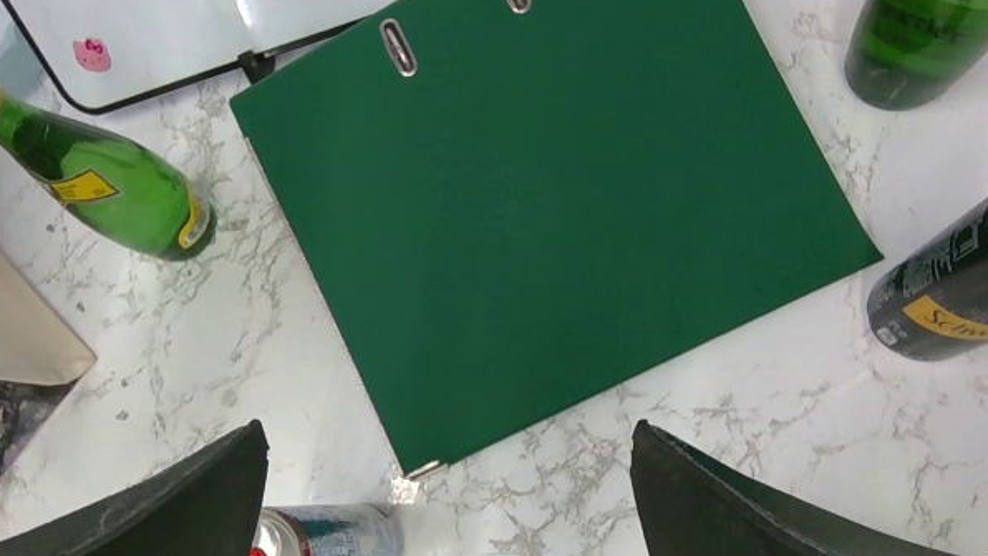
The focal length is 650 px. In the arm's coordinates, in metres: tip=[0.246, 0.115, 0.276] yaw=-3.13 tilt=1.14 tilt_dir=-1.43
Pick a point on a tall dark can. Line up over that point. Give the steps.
Tall dark can: pixel (927, 309)
Where the gripper would land: (567, 492)
Offset right in the picture ~ 0.180 m
Offset up in the picture ~ 0.077 m
Picture right, in the arm's axes = (cos(yaw), sin(yaw)) = (cos(-3.13), sin(-3.13)) = (-1.000, -0.012)
Picture up, in the arm's axes = (-sin(yaw), cos(yaw)) = (0.012, -1.000)
Move = offset right * picture right + offset up * picture up = 0.180 * (-1.000, -0.012) + 0.077 * (0.012, -1.000) = (-0.179, -0.079) m
Goal = tip + move = (0.246, 0.115) + (-0.179, -0.079) = (0.067, 0.036) m
Length of the move = sqrt((-0.179)**2 + (-0.079)**2) = 0.196 m
Lined up to begin with (within 0.02 m)? 0.196 >= 0.02, so no
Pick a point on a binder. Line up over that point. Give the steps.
Binder: pixel (551, 175)
Where the gripper would land: (567, 492)
Offset right in the picture ~ 0.004 m
Offset up in the picture ~ 0.190 m
Picture right, in the arm's axes = (cos(yaw), sin(yaw)) = (cos(-3.13), sin(-3.13)) = (-1.000, -0.012)
Picture up, in the arm's axes = (-sin(yaw), cos(yaw)) = (0.012, -1.000)
Move = offset right * picture right + offset up * picture up = 0.004 * (-1.000, -0.012) + 0.190 * (0.012, -1.000) = (-0.002, -0.190) m
Goal = tip + move = (0.246, 0.115) + (-0.002, -0.190) = (0.244, -0.075) m
Length of the move = sqrt((-0.002)**2 + (-0.190)**2) = 0.190 m
Lined up to begin with (within 0.02 m)? 0.190 >= 0.02, so no
